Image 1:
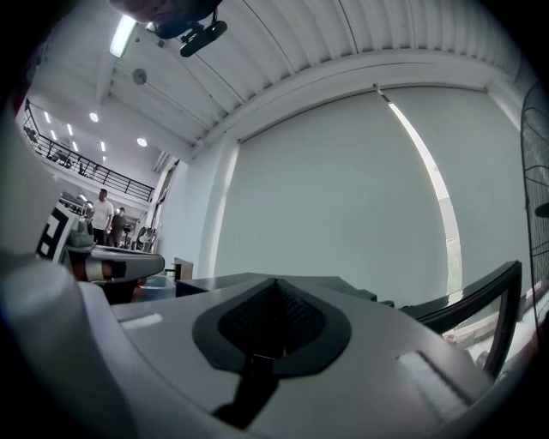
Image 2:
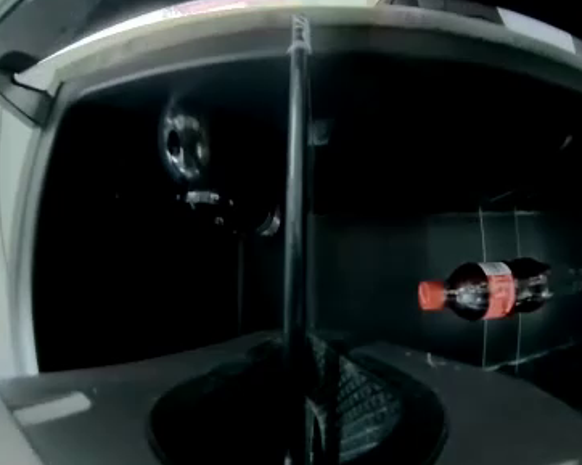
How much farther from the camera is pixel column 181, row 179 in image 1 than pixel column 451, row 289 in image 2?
181.9cm
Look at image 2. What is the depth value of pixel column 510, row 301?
18.1cm
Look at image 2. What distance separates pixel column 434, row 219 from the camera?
36.3cm
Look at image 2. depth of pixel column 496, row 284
18.6cm
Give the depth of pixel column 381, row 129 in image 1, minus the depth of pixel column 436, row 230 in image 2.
31.8cm
